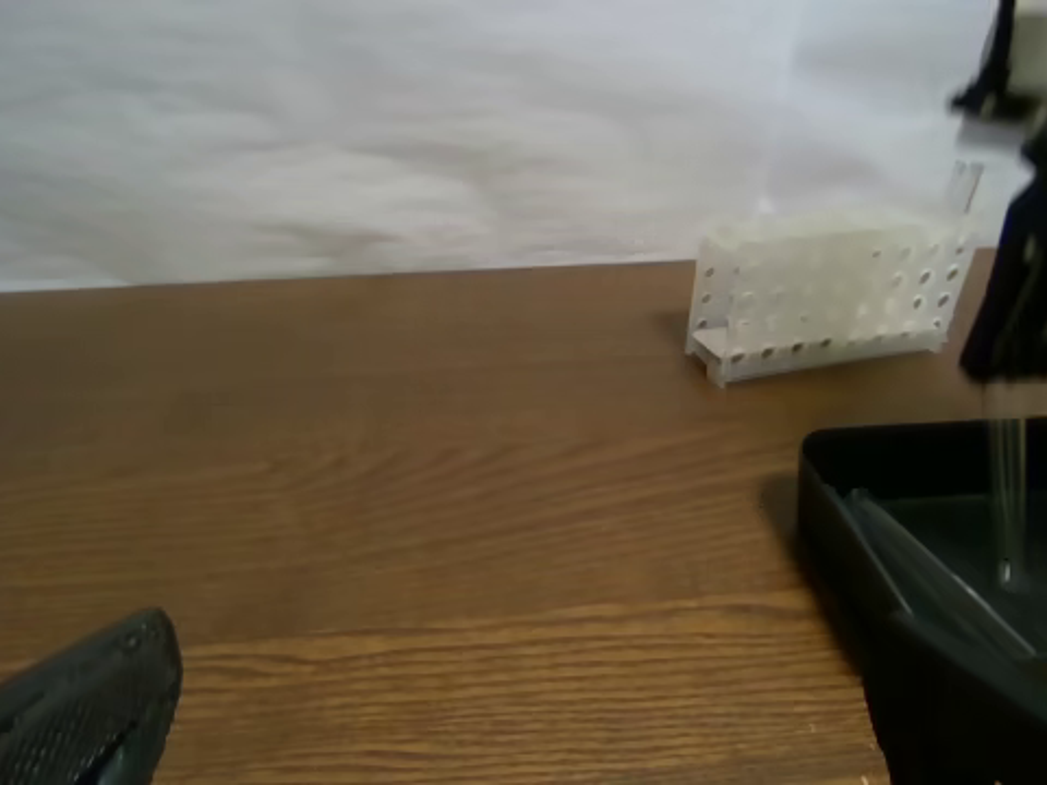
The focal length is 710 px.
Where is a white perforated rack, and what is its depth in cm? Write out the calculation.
Position in the image: (825, 291)
Edge pixels: (692, 309), (969, 263)
Size in pixels = sqrt((969 - 692)**2 + (309 - 263)**2) = 281 px
Physical size ~ 18.2 cm
Depth = focal length * physical size / size in pixels = 710 * 18.2 / 281 = 46.0 cm
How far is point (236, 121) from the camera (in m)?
0.55
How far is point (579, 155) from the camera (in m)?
0.59
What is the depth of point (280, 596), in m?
0.32
